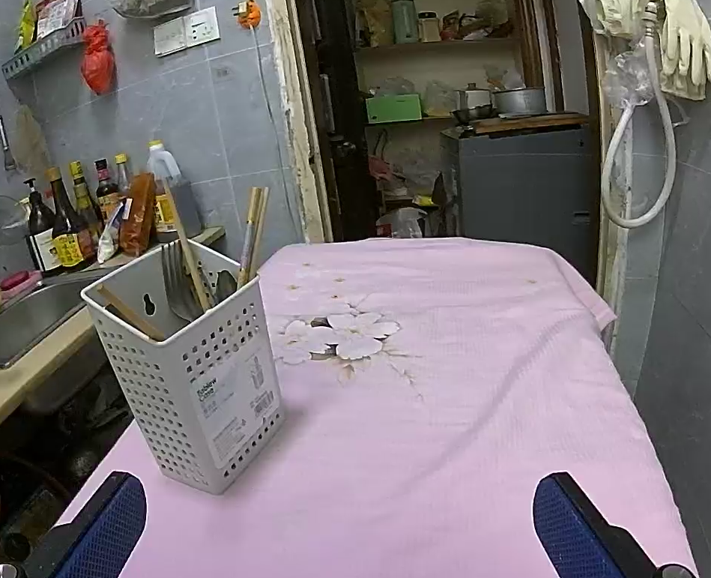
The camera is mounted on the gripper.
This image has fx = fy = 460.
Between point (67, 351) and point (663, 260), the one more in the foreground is point (67, 351).
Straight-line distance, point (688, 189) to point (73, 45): 57.5 inches.
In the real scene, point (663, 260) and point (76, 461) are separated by 55.3 inches, point to point.
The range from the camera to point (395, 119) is 79.5 inches.
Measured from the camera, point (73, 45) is 35.7 inches away.
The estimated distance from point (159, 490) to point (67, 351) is 15.3 inches.
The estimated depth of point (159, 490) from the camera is 12.6 inches.
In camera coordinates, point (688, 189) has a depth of 29.5 inches.
